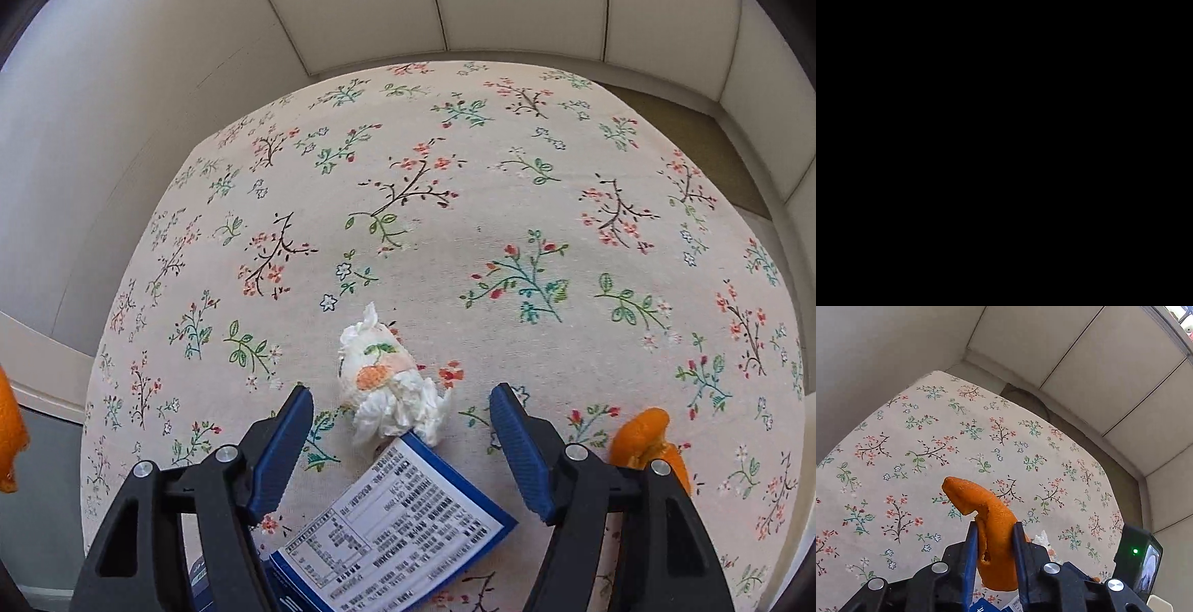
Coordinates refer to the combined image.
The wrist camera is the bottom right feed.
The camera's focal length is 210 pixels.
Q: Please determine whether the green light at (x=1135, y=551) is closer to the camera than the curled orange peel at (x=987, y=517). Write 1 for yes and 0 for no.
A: 0
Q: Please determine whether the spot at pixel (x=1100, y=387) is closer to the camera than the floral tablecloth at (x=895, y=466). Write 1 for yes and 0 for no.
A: 0
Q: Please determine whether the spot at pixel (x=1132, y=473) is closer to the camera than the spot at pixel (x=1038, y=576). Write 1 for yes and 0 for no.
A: 0
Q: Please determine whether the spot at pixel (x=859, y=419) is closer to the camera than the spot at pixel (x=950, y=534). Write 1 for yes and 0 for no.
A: 0
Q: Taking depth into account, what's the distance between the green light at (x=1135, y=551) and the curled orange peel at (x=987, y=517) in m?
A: 0.144 m
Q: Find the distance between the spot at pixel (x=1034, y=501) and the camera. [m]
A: 0.325 m
